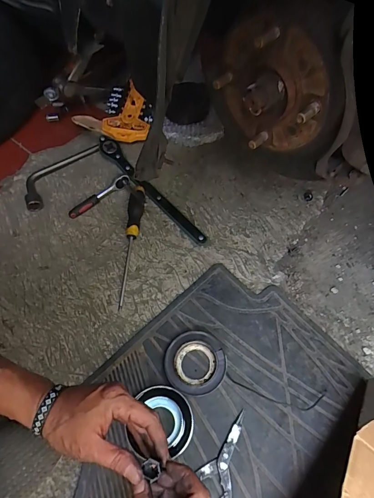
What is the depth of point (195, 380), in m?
0.48
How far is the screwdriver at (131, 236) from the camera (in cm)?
60.2
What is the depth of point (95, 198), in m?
0.65
